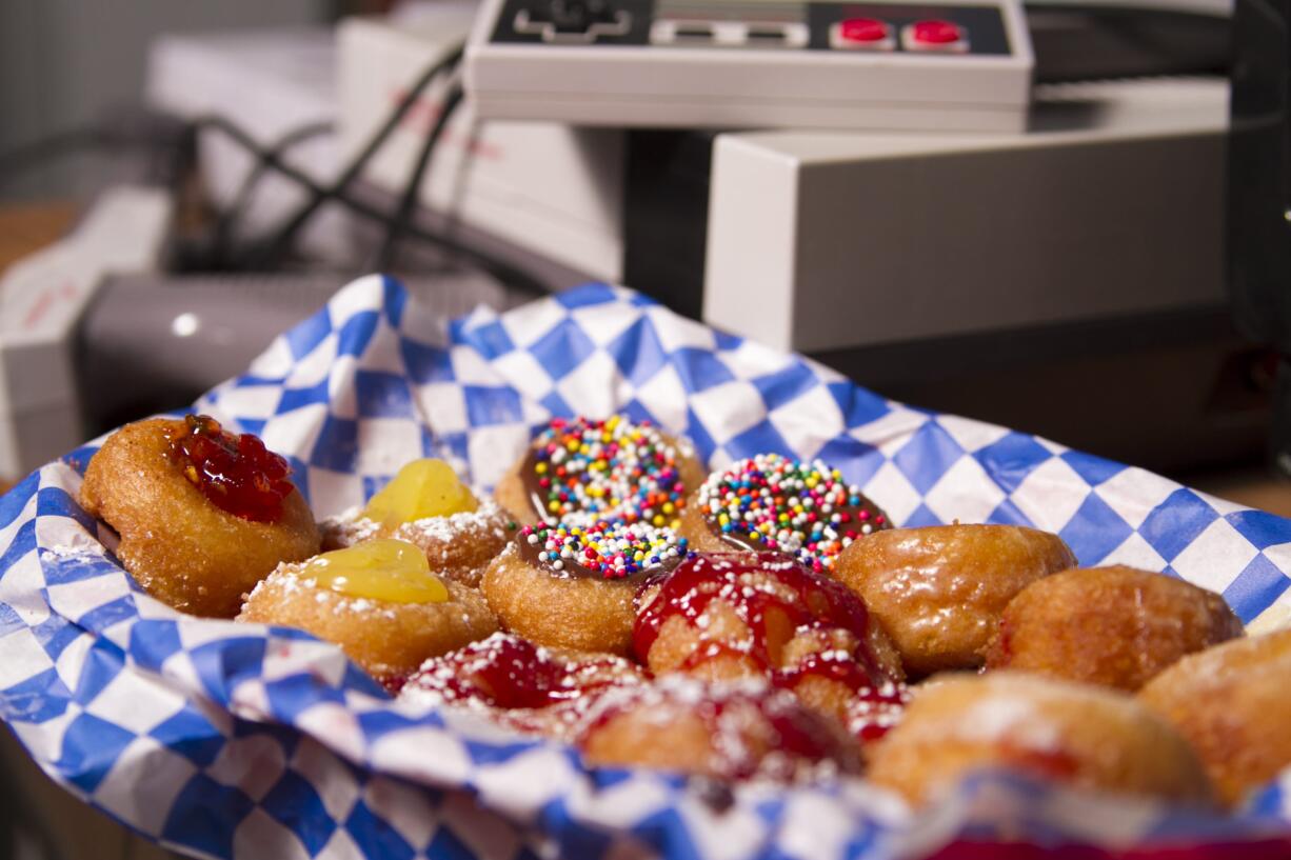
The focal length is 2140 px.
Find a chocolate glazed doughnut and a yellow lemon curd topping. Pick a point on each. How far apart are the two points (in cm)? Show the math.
Chocolate glazed doughnut: at (600, 476), depth ≈ 43.0 cm
Yellow lemon curd topping: at (378, 573), depth ≈ 36.8 cm
Difference across the image ≈ 4.0 cm
Depth difference = 43.0 - 36.8 = 6.2 cm
Distance = sqrt(difference across the image^2 + depth difference^2) = sqrt(4.0^2 + 6.2^2) = 7.4 cm
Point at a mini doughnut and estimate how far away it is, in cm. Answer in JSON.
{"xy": [1034, 739], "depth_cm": 29.0}
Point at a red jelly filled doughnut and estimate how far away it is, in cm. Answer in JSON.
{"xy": [715, 733], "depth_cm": 30.6}
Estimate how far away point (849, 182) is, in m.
0.441
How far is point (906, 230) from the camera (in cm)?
45.0
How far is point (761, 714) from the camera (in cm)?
31.0
